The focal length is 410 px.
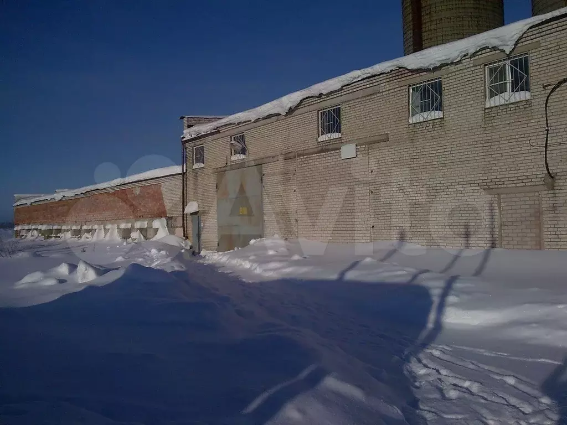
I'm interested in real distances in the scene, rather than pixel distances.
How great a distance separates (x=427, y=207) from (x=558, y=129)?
324 centimetres

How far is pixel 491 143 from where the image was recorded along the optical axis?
925cm

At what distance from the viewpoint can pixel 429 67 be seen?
33.6 feet

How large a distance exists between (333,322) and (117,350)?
3.01 metres

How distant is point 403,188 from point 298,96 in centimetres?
527

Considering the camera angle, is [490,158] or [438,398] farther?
[490,158]

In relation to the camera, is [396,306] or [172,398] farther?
[396,306]

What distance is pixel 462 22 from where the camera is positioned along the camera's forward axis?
15.2 metres

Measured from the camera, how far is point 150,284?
7.85 metres

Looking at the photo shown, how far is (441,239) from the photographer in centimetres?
1012

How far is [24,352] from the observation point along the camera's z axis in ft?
12.4

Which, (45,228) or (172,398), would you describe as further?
(45,228)

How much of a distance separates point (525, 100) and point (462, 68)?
5.68 ft

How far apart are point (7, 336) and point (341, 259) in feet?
24.8

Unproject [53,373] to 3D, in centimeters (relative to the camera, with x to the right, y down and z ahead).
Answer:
(-186, 130, 327)

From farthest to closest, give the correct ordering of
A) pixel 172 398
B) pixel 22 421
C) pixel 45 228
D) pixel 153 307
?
pixel 45 228, pixel 153 307, pixel 172 398, pixel 22 421

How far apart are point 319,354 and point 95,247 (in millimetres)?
19256

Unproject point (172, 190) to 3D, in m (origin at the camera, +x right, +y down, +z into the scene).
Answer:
(-5.56, -1.10, 20.28)

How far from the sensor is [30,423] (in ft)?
8.03

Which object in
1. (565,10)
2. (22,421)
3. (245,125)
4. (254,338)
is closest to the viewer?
(22,421)

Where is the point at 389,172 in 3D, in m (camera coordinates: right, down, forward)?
(2.93, -1.09, 11.19)

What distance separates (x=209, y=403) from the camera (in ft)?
9.68

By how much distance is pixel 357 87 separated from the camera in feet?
39.6
